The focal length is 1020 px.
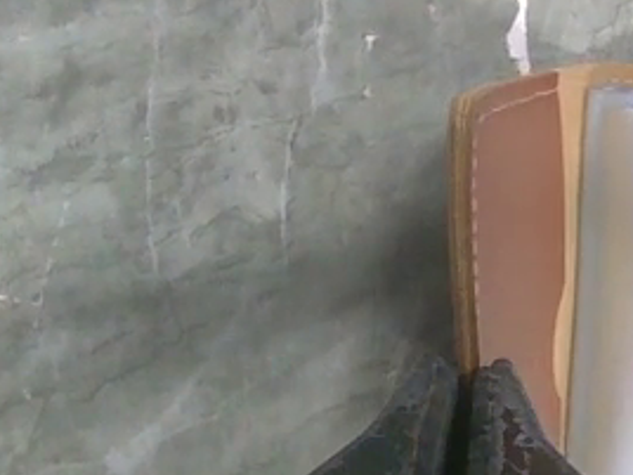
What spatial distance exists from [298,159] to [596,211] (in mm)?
58

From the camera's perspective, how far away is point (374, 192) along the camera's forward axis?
0.194 m

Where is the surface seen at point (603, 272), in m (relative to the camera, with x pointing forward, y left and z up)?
(0.195, -0.057, -0.007)

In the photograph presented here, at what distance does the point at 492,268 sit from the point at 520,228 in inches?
0.58

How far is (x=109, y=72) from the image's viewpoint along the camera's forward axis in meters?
0.174

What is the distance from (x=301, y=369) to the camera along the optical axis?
19.8 centimetres

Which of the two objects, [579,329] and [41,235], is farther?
[579,329]

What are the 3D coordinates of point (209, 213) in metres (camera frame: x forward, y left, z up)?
(0.185, 0.018, 0.004)

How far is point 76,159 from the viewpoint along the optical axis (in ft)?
0.575

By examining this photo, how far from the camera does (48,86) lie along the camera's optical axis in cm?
17.1

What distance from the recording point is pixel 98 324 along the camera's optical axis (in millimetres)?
183

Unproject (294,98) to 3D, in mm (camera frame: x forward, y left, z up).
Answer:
(185, 3, 25)

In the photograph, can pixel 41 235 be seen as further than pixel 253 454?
No

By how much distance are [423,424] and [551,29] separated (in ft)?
0.370

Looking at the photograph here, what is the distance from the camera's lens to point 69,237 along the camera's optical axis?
0.178m

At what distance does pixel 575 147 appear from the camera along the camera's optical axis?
0.187 meters

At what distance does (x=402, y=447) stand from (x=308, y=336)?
0.095 metres

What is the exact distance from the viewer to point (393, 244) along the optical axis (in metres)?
0.198

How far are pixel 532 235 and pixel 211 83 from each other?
60mm
